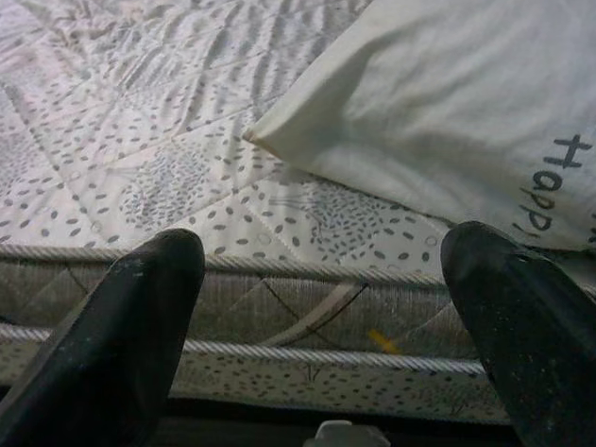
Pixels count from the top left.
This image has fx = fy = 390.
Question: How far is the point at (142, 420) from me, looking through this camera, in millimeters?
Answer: Approx. 67 mm

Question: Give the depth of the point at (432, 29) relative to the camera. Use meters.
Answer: Approx. 0.250 m

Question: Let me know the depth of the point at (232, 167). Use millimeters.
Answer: Approx. 338 mm

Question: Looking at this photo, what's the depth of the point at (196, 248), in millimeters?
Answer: Approx. 99 mm

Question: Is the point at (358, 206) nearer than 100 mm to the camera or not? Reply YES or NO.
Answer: NO

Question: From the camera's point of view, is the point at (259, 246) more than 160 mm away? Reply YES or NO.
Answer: YES

